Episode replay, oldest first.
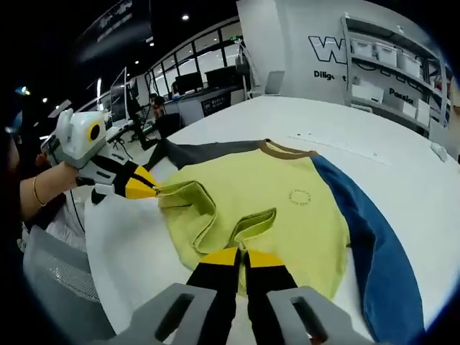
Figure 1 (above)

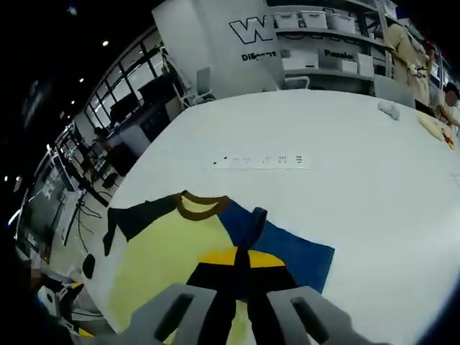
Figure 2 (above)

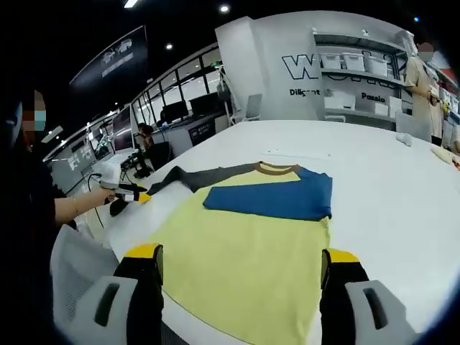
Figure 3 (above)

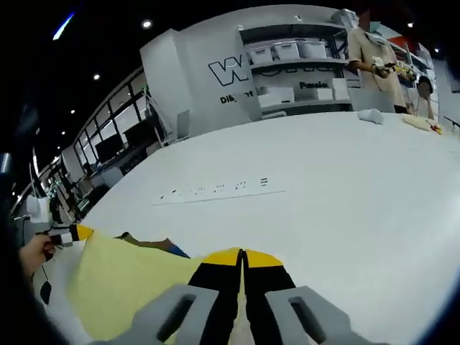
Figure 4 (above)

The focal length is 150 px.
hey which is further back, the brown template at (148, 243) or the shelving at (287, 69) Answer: The shelving
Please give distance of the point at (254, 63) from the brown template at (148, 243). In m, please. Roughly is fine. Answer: 1.94 meters
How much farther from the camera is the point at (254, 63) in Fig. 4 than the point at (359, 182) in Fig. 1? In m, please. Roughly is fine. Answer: 1.18 meters
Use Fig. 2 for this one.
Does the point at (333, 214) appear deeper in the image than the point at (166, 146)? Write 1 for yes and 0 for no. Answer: 0
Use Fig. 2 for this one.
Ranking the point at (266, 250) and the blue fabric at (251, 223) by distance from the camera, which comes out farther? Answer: The blue fabric at (251, 223)
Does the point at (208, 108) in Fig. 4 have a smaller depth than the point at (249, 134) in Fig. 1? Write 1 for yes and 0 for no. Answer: 0
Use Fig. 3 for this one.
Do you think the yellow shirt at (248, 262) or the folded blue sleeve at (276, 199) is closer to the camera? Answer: The yellow shirt
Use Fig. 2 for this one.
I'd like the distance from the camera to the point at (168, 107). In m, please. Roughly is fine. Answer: 1.97 meters
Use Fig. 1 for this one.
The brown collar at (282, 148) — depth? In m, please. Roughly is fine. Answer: 0.34 meters
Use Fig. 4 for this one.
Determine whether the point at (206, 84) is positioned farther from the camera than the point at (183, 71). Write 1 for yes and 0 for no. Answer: 1
